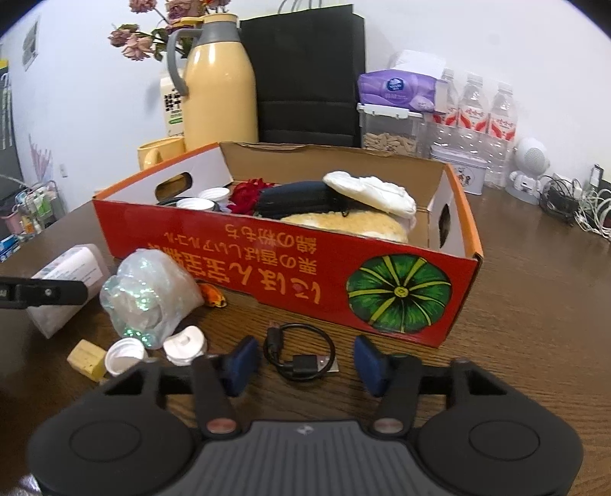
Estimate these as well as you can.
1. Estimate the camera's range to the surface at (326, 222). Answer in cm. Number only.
18.8
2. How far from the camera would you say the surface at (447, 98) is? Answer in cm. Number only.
40.3
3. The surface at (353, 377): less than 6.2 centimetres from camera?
no
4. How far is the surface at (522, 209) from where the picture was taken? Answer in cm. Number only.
39.1
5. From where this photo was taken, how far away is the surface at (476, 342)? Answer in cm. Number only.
16.8
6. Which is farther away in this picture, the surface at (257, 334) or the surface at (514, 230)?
surface at (514, 230)
